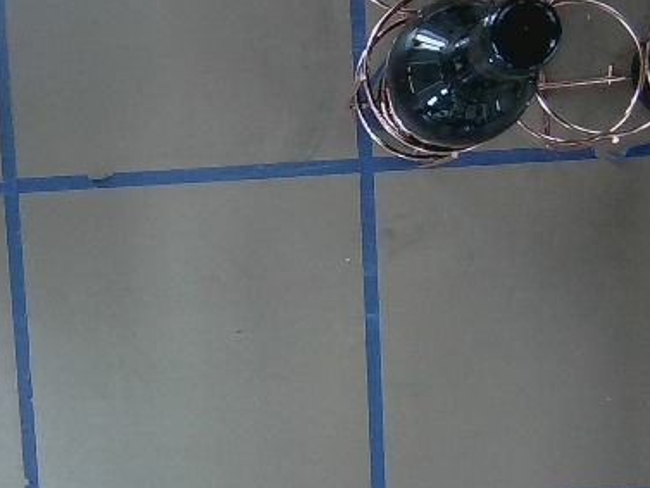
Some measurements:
Question: please estimate depth for the point at (318, 221)
No need to be exact. Spell it out.
Answer: fifty-five centimetres

Question: The point at (323, 368): more than 40 centimetres from the lens or not?
Answer: yes

Question: distance from camera to the point at (607, 242)? No need to be exact. Spell it out.
Answer: fifty-five centimetres

Question: the depth at the point at (445, 344)? No need to be exact. Spell it out.
Answer: fifty-five centimetres

Question: Under 100 centimetres from the camera, the point at (87, 264)?
Answer: yes

Question: Given 30 centimetres, is the point at (285, 245) nearer the camera than that?
Answer: no

Question: If I'm looking through this camera, how far away is the point at (54, 245)? No need to be exact. Spell it out.
Answer: fifty-four centimetres

